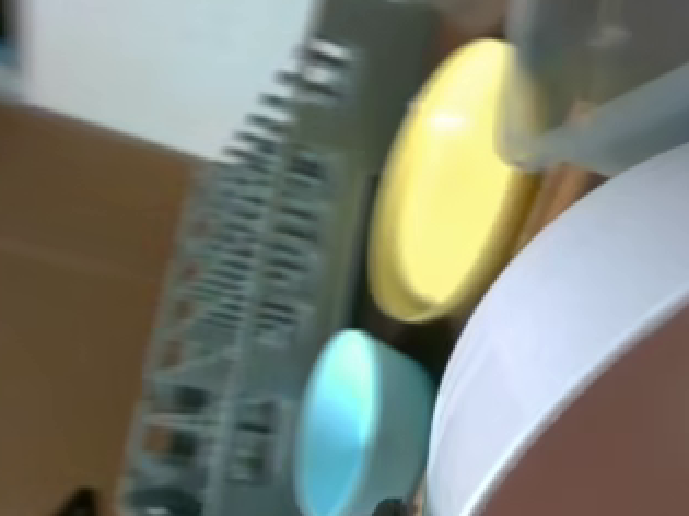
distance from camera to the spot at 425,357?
44.8 cm.
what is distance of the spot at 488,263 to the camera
38.6 cm.
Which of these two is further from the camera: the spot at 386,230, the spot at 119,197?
The spot at 119,197.
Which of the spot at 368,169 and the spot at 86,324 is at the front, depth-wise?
The spot at 368,169.
